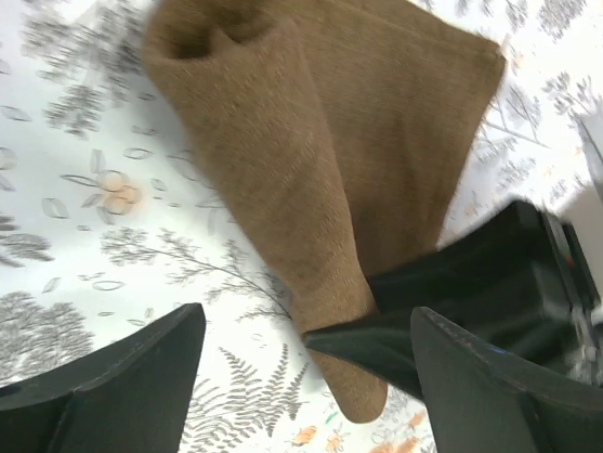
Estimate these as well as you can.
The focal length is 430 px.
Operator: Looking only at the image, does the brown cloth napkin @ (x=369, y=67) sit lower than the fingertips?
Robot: No.
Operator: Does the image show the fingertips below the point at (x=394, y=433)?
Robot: No.
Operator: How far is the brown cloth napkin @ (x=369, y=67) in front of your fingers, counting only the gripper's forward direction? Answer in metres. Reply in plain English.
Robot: The gripper's remaining advance to be level with the brown cloth napkin @ (x=369, y=67) is 0.118 m.
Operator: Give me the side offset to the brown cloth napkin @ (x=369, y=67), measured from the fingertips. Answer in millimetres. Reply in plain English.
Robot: The sideways correction needed to align the end effector with the brown cloth napkin @ (x=369, y=67) is 29 mm right.
